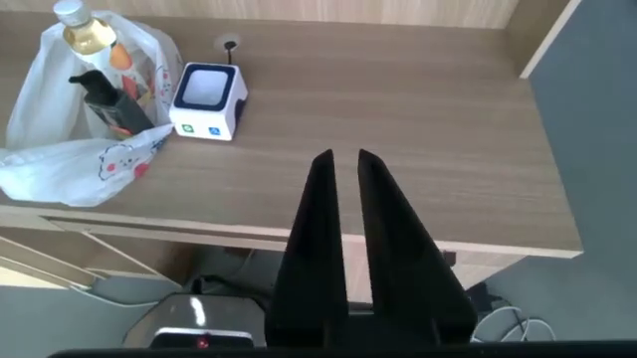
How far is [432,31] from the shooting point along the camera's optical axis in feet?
2.197

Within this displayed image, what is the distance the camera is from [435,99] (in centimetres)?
58.1

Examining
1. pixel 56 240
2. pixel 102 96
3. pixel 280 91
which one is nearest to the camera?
pixel 102 96

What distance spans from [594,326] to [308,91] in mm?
1267

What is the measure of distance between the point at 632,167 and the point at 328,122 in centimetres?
160.3

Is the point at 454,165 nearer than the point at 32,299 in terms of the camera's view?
Yes

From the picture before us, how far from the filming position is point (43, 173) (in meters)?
0.427

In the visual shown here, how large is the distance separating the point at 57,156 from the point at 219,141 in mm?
216

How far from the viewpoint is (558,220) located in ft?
1.562

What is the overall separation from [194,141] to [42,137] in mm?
233

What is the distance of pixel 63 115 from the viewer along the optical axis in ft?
1.758

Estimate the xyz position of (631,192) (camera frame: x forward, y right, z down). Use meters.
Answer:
(1.345, 1.311, 0.065)

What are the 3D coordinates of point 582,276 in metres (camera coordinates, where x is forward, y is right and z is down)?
(1.176, 0.970, 0.366)

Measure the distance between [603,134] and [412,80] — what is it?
1.462 m

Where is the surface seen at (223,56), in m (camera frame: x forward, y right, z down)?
(0.637, -0.183, -0.238)

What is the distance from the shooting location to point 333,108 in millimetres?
568

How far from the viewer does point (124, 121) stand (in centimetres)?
48.5

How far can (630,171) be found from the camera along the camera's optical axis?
4.579 feet

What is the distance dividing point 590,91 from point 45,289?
251.4 cm

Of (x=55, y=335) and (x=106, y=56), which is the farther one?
(x=55, y=335)

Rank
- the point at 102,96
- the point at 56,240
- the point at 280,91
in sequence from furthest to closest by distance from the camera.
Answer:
1. the point at 56,240
2. the point at 280,91
3. the point at 102,96

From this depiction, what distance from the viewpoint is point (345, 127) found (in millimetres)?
547

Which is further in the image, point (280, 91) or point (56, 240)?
point (56, 240)
